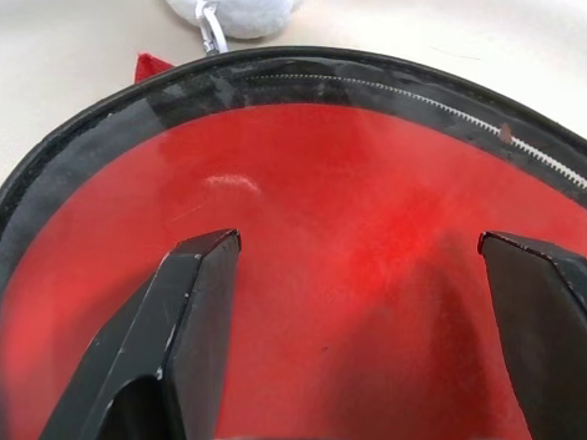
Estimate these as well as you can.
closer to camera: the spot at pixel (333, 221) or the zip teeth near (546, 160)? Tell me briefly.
The spot at pixel (333, 221).

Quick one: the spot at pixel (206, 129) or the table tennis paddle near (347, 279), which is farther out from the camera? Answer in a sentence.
The farther one is the spot at pixel (206, 129).

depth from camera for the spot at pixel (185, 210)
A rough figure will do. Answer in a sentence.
It's roughly 0.12 m from the lens.

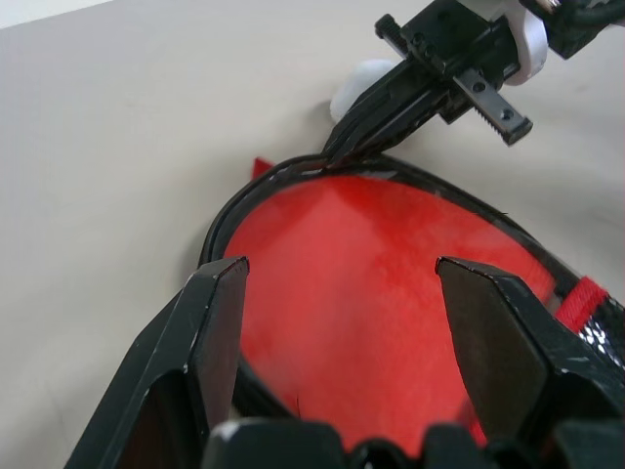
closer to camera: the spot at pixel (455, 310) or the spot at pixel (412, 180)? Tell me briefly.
The spot at pixel (455, 310).

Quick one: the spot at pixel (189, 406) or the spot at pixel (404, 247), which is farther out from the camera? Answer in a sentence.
The farther one is the spot at pixel (404, 247).

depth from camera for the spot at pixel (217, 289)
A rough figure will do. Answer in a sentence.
It's roughly 0.08 m from the lens.

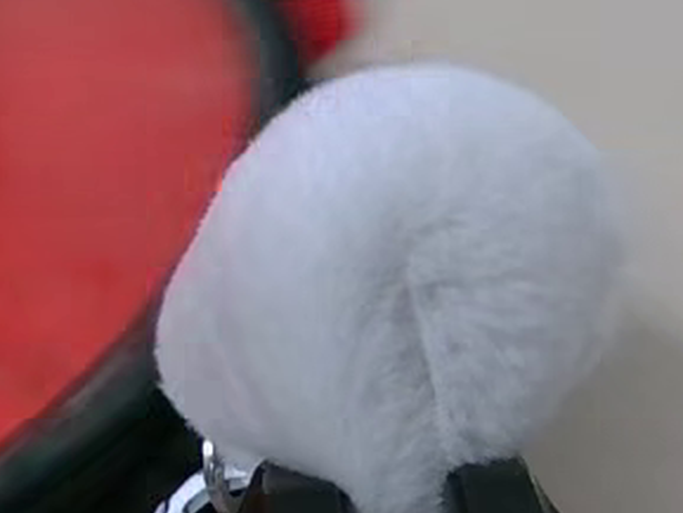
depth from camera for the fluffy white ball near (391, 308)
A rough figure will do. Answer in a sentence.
It's roughly 0.08 m from the lens.

